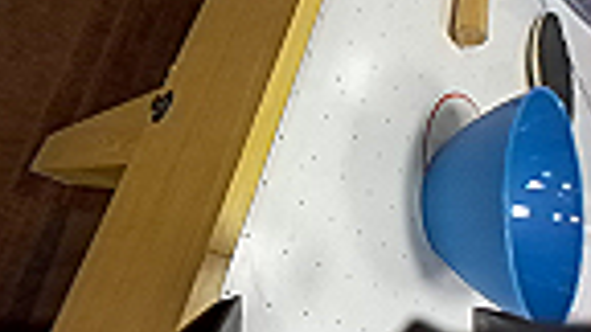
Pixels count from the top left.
Q: Camera-to-surface at (166, 22) range? In inches, please. A rough figure will do. Reply in plain English.
A: The range from the camera to the surface at (166, 22) is 37 inches.
Q: Which of the surface at (326, 129) and the surface at (428, 18) is at the greater distance from the camera? Reply in plain English.
A: From the camera's viewpoint, the farther of the surface at (326, 129) and the surface at (428, 18) is the surface at (428, 18).
Q: In this picture, how far from the camera is the surface at (420, 161)? In inches, please. A rough figure will do. Reply in plain English.
A: The z-distance from the camera to the surface at (420, 161) is 11 inches.
Q: Distance, the surface at (301, 47) to the surface at (326, 129)? In inches, please. A rough figure will do. Reply in plain English.
A: In the real scene, the surface at (301, 47) and the surface at (326, 129) are separated by 2 inches, point to point.
Q: Determine whether the surface at (301, 47) is located at a distance greater than 4.8 inches from the camera.
A: Yes.
Q: Say the depth of the surface at (469, 59). In inches, please. A rough figure will do. Reply in plain English.
A: Along the camera's viewing axis, the surface at (469, 59) is 13 inches out.
